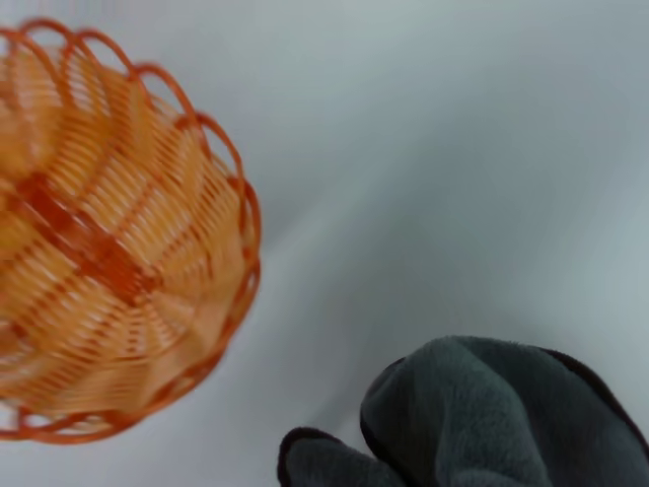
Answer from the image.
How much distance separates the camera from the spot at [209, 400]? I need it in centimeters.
36.2 cm

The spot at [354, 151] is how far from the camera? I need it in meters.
0.368 m

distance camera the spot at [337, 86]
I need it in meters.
0.371 m

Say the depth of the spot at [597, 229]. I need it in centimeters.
35.5 cm

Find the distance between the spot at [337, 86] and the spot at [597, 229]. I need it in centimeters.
16.8 cm

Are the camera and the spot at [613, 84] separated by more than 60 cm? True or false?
false

